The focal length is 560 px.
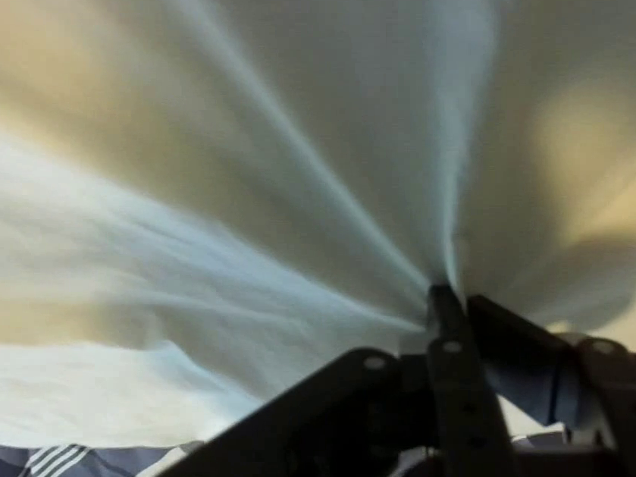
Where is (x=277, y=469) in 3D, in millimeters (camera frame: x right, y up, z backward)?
(-7, -38, -91)

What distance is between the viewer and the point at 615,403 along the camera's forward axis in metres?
0.09

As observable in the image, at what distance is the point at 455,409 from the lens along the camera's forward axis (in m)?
0.10

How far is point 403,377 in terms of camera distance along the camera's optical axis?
0.394 feet

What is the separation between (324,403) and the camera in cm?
10.6

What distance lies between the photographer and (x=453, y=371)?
110 millimetres

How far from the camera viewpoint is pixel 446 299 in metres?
0.15

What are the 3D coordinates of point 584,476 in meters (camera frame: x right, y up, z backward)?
(0.042, -0.038, -0.084)

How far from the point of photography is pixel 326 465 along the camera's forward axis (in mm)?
104

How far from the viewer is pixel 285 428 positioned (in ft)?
0.33

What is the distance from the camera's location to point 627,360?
111 millimetres
